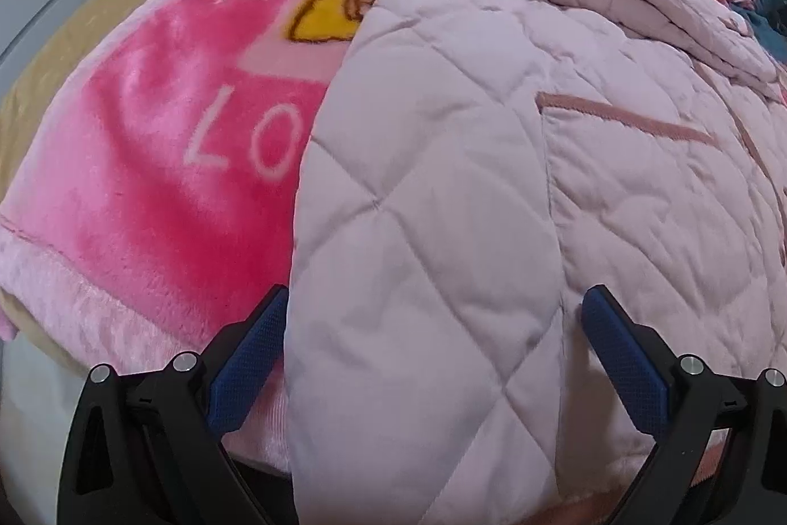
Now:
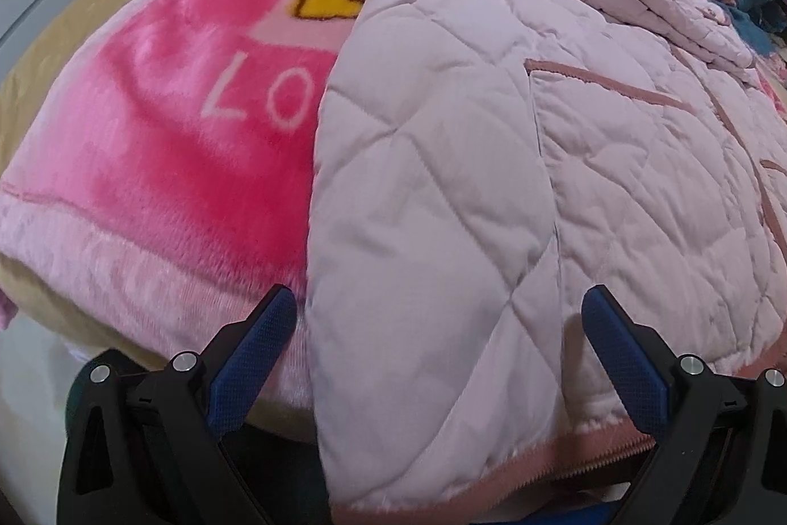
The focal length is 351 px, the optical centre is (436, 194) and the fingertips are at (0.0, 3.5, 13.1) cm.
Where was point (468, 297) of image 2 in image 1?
[453, 404]
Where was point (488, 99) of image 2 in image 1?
[492, 154]
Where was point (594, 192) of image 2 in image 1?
[608, 258]
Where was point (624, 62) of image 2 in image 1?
[646, 88]
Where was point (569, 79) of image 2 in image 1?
[586, 117]
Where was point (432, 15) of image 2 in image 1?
[434, 41]
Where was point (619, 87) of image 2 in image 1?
[640, 123]
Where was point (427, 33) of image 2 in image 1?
[427, 65]
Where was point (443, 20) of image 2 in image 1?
[446, 47]
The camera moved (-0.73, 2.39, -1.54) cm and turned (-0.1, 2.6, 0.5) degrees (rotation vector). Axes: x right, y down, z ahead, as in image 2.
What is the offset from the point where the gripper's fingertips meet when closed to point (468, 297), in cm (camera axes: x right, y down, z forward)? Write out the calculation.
Match in image 1: (453, 404)
Lens distortion: too large to triangulate
Depth by eye: about 9.3 cm
Right of the camera = (x - centre x) * depth / focal length = (468 - 436) * 9.3 / 351 = 0.8 cm
Down from the camera = (y - centre y) * depth / focal length = (297 - 194) * 9.3 / 351 = 2.7 cm
Offset = (right, down, depth) - fingertips = (0.8, 2.7, 9.3) - (0.0, 3.5, 13.1) = (0.8, -0.8, -3.8) cm
Between the fingers? maybe
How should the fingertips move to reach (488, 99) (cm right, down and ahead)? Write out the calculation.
Match in image 1: (492, 154)
Lens distortion: small
Corrected for the turn = (492, 154) rotated by (0.1, -2.6, -0.5) degrees = (475, 153)
Parallax in y = 153 - 99 = 54 px
Pixels from centre = 153 - 194 = -41 px
Depth = (focal length * move down - pixels from centre * move ahead) / parallax = (351 * 2.39 - (-41) * (-1.54)) / 54 = (838.89 - 63.14) / 54 = 775.75 / 54 = 14.4 cm
Right of the camera = (x - centre x) * depth / focal length = (488 - 436) * 14.4 / 351 = 2.1 cm
Down from the camera = (y - centre y) * depth / focal length = (99 - 194) * 14.4 / 351 = -3.9 cm
Offset = (right, down, depth) - fingertips = (2.1, -3.9, 14.4) - (0.0, 3.5, 13.1) = (2.1, -7.4, 1.3) cm
Between the fingers? no
